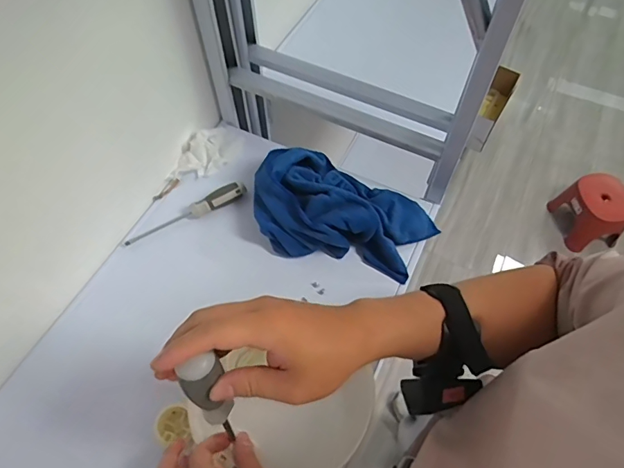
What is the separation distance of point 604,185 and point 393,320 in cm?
172.3

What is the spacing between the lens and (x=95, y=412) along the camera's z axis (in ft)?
1.889

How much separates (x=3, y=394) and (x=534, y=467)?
611mm

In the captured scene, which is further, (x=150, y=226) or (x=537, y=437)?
(x=150, y=226)

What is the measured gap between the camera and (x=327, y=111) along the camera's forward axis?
2.244 ft

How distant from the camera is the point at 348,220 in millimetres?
615

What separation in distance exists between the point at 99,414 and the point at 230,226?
29.0 centimetres

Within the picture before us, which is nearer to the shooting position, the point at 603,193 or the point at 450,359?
the point at 450,359

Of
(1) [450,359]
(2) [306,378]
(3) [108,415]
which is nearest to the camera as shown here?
(2) [306,378]

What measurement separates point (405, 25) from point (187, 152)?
0.387 m

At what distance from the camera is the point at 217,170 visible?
73.5 centimetres

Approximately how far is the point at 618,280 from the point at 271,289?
425 millimetres

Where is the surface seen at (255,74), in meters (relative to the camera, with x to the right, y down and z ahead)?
(-0.094, -0.268, 0.755)

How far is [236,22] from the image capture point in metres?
0.675

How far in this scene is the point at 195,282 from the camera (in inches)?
25.55

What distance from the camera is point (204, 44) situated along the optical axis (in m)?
0.669

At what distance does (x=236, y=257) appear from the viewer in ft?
2.160

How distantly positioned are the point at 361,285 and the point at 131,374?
32.2 cm

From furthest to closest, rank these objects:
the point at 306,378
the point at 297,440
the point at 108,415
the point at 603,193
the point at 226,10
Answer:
the point at 603,193, the point at 226,10, the point at 108,415, the point at 297,440, the point at 306,378

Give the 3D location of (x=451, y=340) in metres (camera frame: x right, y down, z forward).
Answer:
(0.117, 0.090, 0.375)

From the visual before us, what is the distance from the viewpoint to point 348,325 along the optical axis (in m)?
0.349

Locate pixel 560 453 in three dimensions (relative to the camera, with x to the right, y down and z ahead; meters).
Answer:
(0.132, 0.117, 0.235)

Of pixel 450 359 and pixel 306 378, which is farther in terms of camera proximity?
pixel 450 359
